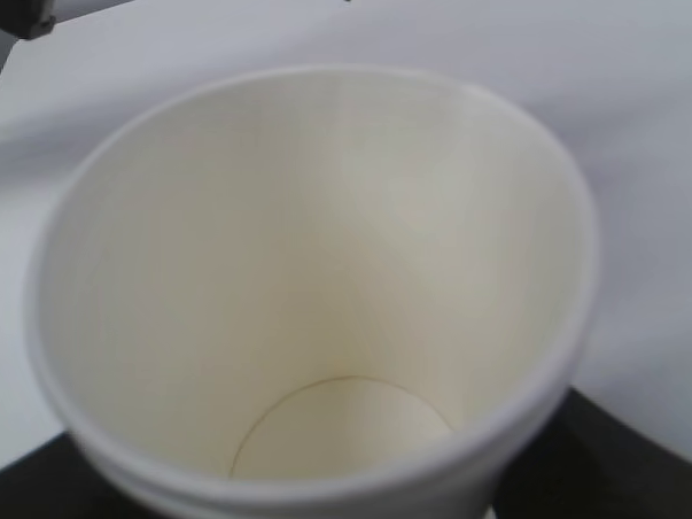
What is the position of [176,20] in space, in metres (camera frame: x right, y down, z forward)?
(-0.164, -0.232, 0.543)

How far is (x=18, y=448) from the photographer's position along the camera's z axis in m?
0.24

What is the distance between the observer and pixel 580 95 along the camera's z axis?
12.94 inches

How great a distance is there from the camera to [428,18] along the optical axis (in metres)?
0.44

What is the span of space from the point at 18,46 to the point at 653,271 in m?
0.61

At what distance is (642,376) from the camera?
20.8cm

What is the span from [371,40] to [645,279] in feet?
0.94

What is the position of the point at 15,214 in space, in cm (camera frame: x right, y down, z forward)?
(-21.2, -2.9, 36.5)

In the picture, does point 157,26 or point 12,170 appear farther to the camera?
point 157,26

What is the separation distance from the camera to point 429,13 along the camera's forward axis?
444mm

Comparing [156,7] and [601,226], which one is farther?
[156,7]

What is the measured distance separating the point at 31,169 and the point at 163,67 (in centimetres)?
14.1

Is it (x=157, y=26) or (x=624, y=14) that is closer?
(x=624, y=14)

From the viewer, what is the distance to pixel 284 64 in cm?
43.5

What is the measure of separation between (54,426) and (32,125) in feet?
0.97

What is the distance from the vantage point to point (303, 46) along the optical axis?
44.9cm

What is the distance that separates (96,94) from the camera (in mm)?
461

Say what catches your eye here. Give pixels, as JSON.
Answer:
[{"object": "cup", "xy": [309, 300]}]
